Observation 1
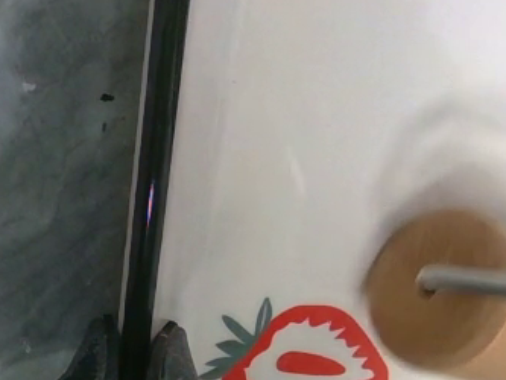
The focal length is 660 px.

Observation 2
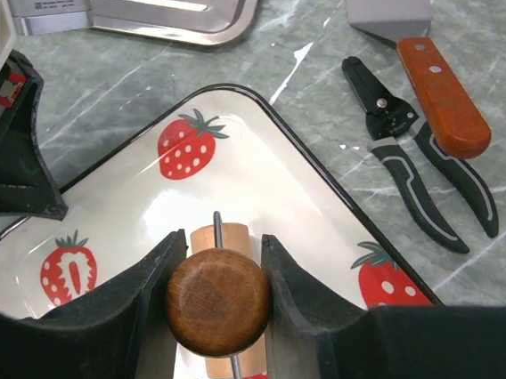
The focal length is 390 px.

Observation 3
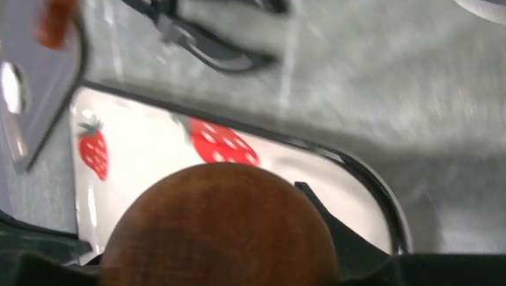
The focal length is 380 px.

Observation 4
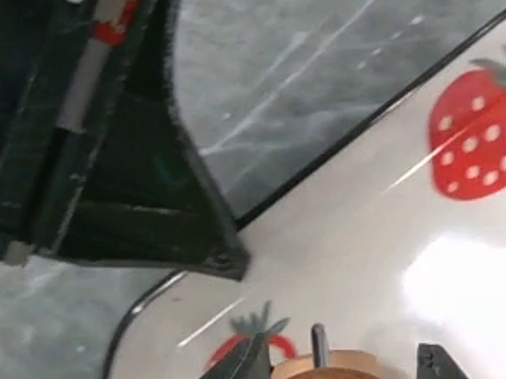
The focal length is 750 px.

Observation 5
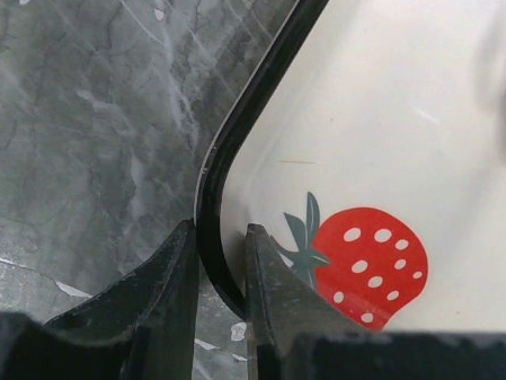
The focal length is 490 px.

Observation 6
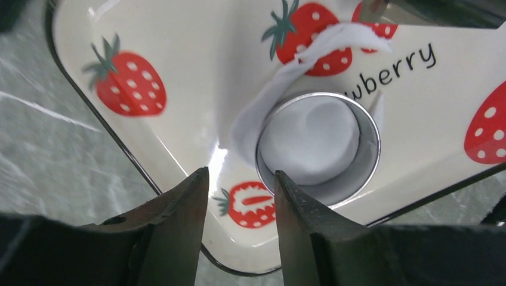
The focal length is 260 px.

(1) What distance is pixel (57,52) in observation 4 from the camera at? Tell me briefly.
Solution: The depth at pixel (57,52) in observation 4 is 0.219m.
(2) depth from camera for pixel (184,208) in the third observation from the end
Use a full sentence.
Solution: Relative to the camera, pixel (184,208) in the third observation from the end sits at a depth of 0.279m.
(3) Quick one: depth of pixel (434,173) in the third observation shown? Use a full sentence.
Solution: The distance between the lens and pixel (434,173) in the third observation shown is 0.152m.
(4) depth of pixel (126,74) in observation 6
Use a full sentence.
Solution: The estimated depth of pixel (126,74) in observation 6 from the camera is 0.191m.
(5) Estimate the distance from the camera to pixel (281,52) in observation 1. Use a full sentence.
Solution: The distance between the lens and pixel (281,52) in observation 1 is 0.140m.
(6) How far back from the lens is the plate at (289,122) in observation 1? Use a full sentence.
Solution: The plate at (289,122) in observation 1 is at a depth of 0.148m.
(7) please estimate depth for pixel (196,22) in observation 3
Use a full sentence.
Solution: The camera's distance to pixel (196,22) in observation 3 comes out to 0.251m.
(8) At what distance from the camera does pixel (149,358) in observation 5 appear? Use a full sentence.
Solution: Relative to the camera, pixel (149,358) in observation 5 sits at a depth of 0.064m.
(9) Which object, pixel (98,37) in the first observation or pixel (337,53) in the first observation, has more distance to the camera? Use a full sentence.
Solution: Between pixel (337,53) in the first observation and pixel (98,37) in the first observation, the one that lies farther from the camera is pixel (337,53) in the first observation.
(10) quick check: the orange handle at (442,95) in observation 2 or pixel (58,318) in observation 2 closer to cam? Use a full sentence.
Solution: Of pixel (58,318) in observation 2 and the orange handle at (442,95) in observation 2, the one nearer the lens is pixel (58,318) in observation 2.
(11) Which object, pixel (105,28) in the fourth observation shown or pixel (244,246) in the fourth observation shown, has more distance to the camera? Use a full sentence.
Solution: From the camera's viewpoint, the farther of pixel (105,28) in the fourth observation shown and pixel (244,246) in the fourth observation shown is pixel (244,246) in the fourth observation shown.
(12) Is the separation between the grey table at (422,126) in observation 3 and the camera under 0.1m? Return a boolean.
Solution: false
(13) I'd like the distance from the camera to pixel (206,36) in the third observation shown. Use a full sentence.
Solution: From the lens, pixel (206,36) in the third observation shown is about 0.232m away.
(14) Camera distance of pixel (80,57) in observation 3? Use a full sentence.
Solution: The estimated depth of pixel (80,57) in observation 3 from the camera is 0.385m.
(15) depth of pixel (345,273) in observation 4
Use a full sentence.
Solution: The camera's distance to pixel (345,273) in observation 4 comes out to 0.289m.
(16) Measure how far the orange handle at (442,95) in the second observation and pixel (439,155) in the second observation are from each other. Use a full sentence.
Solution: Taking depth into account, the orange handle at (442,95) in the second observation and pixel (439,155) in the second observation are 0.075m apart.
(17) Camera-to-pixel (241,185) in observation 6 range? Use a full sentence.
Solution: From where the picture was taken, pixel (241,185) in observation 6 is about 0.216m away.
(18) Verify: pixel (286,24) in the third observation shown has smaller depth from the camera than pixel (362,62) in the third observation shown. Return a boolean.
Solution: false
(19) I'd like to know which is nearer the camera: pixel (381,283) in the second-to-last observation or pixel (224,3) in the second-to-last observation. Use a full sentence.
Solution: For pixel (381,283) in the second-to-last observation versus pixel (224,3) in the second-to-last observation, closer to the camera is pixel (224,3) in the second-to-last observation.
